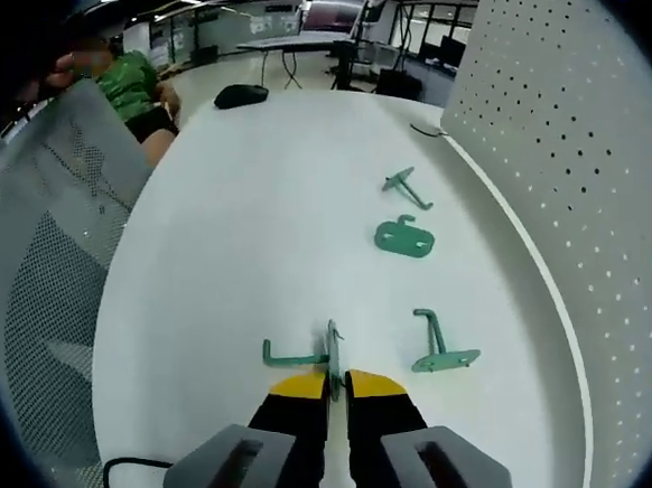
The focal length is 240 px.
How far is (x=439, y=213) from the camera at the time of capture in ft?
0.684

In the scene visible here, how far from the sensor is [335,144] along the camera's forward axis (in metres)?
0.267

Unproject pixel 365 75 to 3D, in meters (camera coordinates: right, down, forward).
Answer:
(0.680, -3.147, 3.533)

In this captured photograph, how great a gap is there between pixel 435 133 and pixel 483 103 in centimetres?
11.3

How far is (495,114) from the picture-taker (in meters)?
0.214

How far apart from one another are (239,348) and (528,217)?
0.994 ft

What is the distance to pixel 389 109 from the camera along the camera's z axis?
386 mm

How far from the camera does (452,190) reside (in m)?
0.236

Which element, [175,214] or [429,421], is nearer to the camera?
[429,421]

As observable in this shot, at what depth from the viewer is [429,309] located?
0.469 feet

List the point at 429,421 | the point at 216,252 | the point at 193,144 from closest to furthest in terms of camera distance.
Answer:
the point at 429,421 < the point at 216,252 < the point at 193,144

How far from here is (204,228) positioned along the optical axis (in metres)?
0.173

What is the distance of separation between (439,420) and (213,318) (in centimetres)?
15.2

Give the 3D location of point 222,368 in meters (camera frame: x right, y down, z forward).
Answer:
(-0.060, 0.070, 0.112)

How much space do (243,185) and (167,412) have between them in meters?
0.194

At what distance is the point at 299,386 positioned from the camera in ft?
0.266

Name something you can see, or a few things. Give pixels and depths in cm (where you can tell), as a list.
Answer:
- pegboard (580, 163)
- green hook assembly (334, 358): 11.2 cm
- mesh chair (43, 298)
- computer mouse (244, 95): 33.9 cm
- white table (222, 231): 17.3 cm

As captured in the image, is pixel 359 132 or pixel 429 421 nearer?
pixel 429 421
